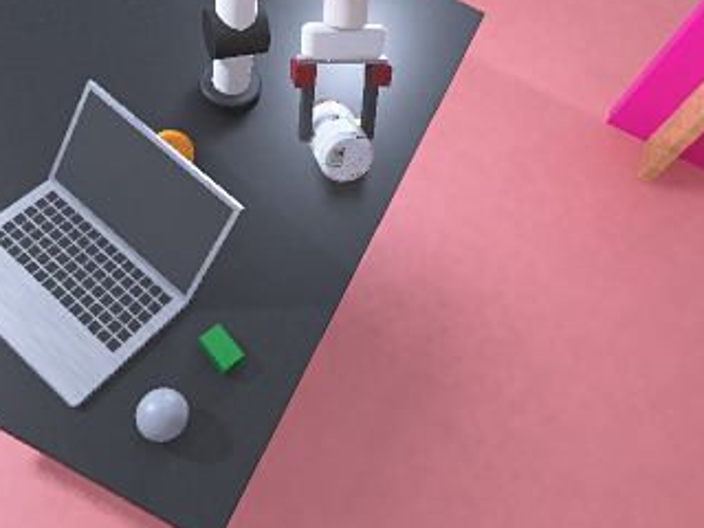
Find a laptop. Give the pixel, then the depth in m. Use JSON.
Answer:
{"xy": [93, 249], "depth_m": 1.011}

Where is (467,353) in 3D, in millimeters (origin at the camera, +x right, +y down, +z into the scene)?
(339, 252, 2026)

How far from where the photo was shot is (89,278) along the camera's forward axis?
99.1 centimetres

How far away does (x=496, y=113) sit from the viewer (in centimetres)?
247.7

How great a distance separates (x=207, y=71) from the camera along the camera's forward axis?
117.6 centimetres

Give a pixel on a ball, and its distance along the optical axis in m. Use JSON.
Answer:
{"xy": [161, 414], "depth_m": 0.882}

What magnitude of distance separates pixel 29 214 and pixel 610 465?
166.3cm

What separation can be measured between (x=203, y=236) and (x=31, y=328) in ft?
0.87

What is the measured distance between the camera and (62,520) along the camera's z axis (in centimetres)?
162.5

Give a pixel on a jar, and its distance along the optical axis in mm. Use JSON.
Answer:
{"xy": [339, 141], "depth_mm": 713}

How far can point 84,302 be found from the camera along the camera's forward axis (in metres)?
0.97

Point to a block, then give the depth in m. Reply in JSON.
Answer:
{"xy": [221, 348], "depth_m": 0.975}

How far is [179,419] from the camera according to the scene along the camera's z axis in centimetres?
89.5

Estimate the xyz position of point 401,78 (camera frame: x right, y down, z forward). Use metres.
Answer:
(0.101, -0.373, 1.314)

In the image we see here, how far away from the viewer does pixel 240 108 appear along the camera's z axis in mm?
1172

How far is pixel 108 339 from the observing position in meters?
0.96
